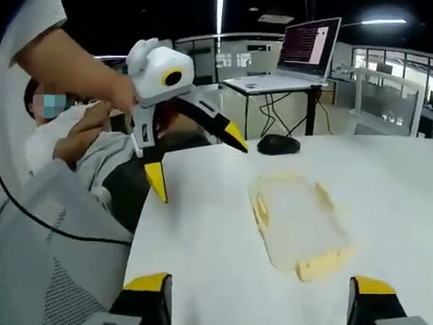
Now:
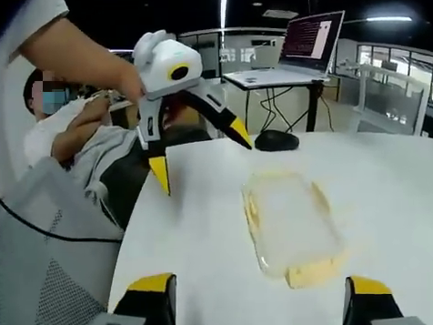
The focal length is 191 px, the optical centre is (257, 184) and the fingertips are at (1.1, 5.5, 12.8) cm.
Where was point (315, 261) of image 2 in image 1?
[323, 255]
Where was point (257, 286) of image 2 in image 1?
[267, 281]
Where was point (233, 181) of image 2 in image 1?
[231, 186]
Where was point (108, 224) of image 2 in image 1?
[117, 226]
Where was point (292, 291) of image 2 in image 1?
[302, 284]
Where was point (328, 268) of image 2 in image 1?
[336, 260]
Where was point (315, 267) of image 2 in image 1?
[323, 260]
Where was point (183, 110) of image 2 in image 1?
[175, 117]
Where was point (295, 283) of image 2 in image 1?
[305, 276]
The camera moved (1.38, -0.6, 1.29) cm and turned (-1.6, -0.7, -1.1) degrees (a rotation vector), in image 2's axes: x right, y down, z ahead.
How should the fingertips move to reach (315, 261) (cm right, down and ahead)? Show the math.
Match in image 1: (323, 255)
Lens distortion: significant, but it mostly cancels in the depth
Corrected for the turn = (323, 255) rotated by (1.6, 0.7, 1.1) degrees = (324, 251)
Shift in y = 251 - 261 = -10 px
Pixels from centre = 251 - 184 = 67 px
Depth = (focal length * move down - pixels from centre * move ahead) / shift = (191 * (-0.6) - 67 * 1.29) / (-10) = (-114.6 - 86.43) / (-10) = -201.03 / (-10) = 20.1 cm
Right of the camera: about 6.7 cm
Down from the camera: about 8.9 cm
Offset = (right, down, depth) - fingertips = (6.7, 8.9, 20.1) - (1.1, 5.5, 12.8) = (5.6, 3.4, 7.3) cm
Between the fingers? no
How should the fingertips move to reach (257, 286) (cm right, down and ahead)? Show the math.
Match in image 1: (267, 281)
Lens distortion: too large to triangulate
Depth: about 18.4 cm
Right of the camera: about 0.1 cm
Down from the camera: about 10.8 cm
Offset = (right, down, depth) - fingertips = (0.1, 10.8, 18.4) - (1.1, 5.5, 12.8) = (-1.0, 5.3, 5.6) cm
Between the fingers? no
